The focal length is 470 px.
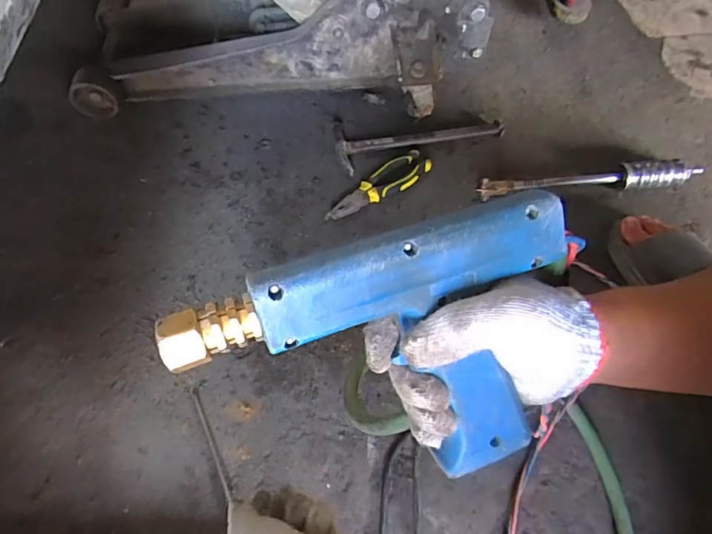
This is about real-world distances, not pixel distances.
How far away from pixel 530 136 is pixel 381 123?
27.3 centimetres

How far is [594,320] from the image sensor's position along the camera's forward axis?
0.259m

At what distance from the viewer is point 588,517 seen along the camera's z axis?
54.7 centimetres

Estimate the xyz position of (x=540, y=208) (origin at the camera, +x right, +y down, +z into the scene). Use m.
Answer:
(0.097, -0.031, 0.246)

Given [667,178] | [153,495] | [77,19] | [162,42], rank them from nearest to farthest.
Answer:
[153,495] < [667,178] < [162,42] < [77,19]

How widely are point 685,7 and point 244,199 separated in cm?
103.9

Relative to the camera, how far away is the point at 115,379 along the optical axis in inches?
23.90

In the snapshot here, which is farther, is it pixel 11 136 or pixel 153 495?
pixel 11 136

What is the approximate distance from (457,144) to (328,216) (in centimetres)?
27.3

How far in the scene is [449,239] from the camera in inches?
9.29

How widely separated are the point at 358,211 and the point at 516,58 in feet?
1.605

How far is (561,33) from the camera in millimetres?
972

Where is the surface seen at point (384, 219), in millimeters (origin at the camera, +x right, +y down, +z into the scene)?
(47, -79, 768)

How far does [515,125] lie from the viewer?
0.848 meters

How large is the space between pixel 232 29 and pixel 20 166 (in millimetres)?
507

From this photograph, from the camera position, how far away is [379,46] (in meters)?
0.853

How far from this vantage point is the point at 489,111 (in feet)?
2.891

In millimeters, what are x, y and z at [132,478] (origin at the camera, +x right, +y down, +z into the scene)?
(-263, 249, 547)

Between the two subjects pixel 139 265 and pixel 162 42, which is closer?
pixel 139 265

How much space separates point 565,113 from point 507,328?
0.793m

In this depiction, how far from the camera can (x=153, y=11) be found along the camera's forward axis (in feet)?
3.179

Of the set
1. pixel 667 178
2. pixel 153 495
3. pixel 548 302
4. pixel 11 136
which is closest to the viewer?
pixel 548 302

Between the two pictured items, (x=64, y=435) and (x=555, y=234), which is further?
(x=64, y=435)
